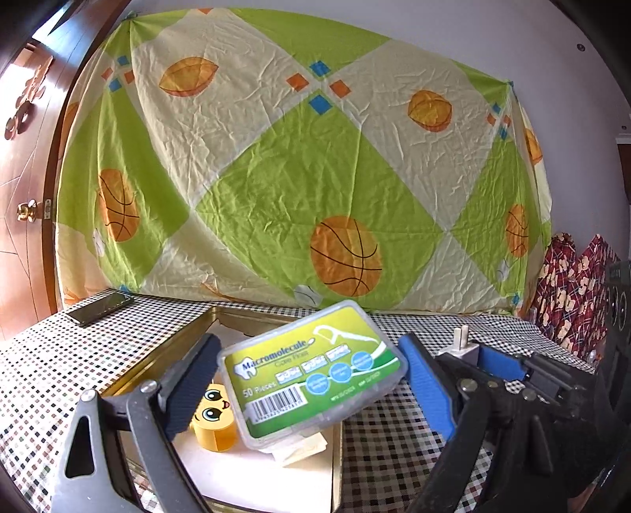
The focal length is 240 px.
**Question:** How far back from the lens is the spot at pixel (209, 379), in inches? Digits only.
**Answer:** 3.7

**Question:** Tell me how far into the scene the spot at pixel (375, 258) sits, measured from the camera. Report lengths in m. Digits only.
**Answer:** 0.478

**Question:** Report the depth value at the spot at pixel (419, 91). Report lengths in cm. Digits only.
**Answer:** 41.4

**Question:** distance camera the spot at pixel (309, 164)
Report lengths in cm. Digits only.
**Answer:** 42.6

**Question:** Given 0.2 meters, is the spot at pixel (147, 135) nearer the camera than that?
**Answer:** No

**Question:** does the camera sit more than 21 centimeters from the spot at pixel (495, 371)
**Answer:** No

